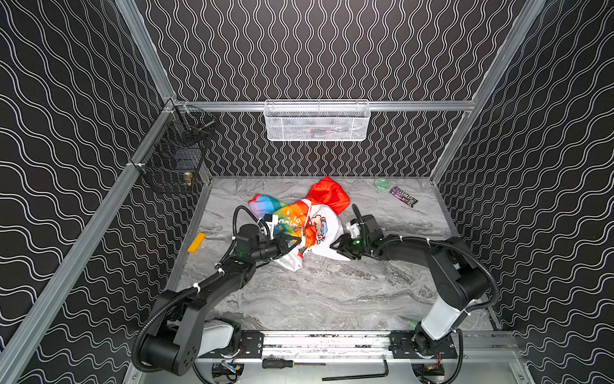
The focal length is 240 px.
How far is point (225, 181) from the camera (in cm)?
120.8
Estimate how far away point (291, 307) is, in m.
0.834
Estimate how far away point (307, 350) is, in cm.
75.1
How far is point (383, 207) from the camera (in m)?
1.106
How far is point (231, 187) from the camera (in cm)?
118.7
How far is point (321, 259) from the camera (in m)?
0.945
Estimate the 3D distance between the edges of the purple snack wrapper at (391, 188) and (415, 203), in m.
0.130
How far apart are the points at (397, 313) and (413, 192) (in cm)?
59.5
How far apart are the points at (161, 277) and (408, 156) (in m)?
1.189
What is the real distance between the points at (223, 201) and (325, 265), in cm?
57.0
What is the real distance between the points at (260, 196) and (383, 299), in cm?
67.8
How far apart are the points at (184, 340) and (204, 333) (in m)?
0.116
